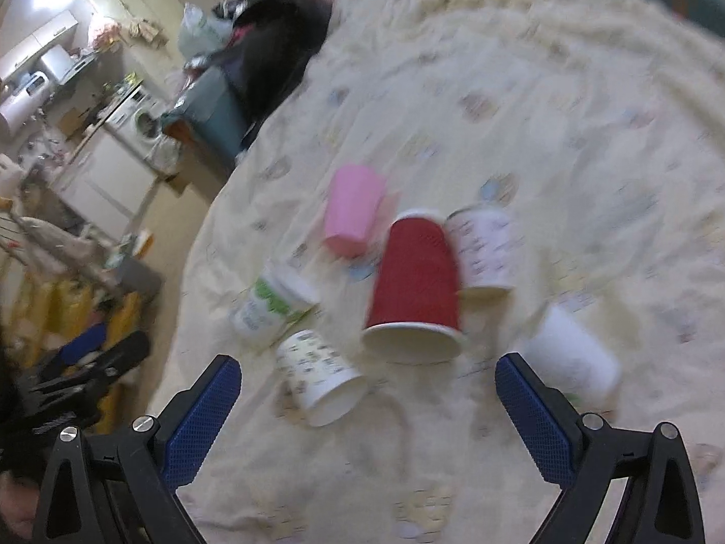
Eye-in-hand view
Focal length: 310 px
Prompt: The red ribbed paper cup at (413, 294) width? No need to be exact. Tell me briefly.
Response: The red ribbed paper cup at (413, 294) has a width of 71 mm.

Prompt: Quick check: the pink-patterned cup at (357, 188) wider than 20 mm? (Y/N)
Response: Y.

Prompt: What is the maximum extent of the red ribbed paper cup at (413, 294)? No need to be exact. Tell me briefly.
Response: The real-world length of the red ribbed paper cup at (413, 294) comes to approximately 144 mm.

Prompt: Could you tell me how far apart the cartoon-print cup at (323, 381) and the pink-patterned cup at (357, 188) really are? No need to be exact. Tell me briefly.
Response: Going straight from the cartoon-print cup at (323, 381) to the pink-patterned cup at (357, 188) covers 220 mm.

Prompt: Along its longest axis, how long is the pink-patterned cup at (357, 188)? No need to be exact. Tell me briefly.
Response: The length of the pink-patterned cup at (357, 188) is about 113 mm.

